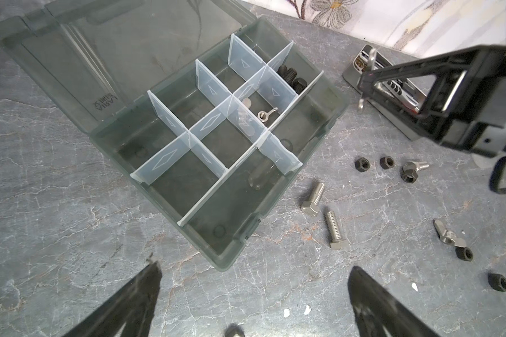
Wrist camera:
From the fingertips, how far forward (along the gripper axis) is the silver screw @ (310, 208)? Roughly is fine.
~15 cm.
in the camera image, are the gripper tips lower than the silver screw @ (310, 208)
Yes.
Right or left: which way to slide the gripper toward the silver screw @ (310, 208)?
Right.
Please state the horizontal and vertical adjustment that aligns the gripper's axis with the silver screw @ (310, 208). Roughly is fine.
8 cm right, then 8 cm down.
